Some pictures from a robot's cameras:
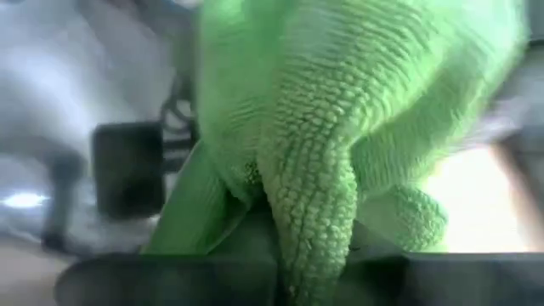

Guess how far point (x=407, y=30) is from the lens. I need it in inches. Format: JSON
{"estimate_in": 2.9}
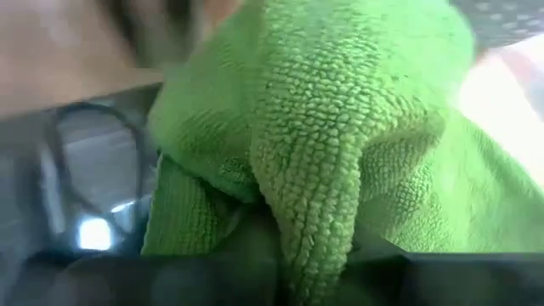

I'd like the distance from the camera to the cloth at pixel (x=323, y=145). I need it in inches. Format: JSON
{"estimate_in": 2.5}
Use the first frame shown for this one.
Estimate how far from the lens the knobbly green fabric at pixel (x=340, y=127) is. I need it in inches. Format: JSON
{"estimate_in": 2.7}
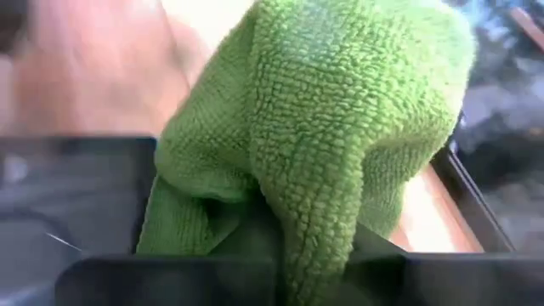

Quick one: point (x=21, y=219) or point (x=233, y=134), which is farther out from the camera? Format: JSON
{"estimate": "point (x=21, y=219)"}
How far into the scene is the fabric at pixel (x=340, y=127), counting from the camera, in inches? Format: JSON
{"estimate_in": 2.7}
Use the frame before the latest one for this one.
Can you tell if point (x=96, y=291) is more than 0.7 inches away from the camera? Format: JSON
{"estimate": true}
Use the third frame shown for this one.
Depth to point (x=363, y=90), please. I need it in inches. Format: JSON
{"estimate_in": 2.7}
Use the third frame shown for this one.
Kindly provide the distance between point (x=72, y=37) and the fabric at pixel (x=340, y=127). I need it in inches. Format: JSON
{"estimate_in": 7.5}
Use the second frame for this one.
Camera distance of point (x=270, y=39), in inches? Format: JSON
{"estimate_in": 2.9}
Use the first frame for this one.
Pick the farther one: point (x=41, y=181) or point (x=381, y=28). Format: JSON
{"estimate": "point (x=41, y=181)"}
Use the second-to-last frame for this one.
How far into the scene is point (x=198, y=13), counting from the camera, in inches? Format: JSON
{"estimate_in": 5.4}
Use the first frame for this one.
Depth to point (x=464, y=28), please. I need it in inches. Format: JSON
{"estimate_in": 3.1}
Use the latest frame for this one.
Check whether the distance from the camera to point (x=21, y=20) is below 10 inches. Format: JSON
{"estimate": true}
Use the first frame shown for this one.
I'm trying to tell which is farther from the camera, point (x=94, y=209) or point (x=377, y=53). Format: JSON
{"estimate": "point (x=94, y=209)"}
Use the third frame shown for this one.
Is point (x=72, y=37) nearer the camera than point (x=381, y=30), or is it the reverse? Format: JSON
{"estimate": "point (x=381, y=30)"}
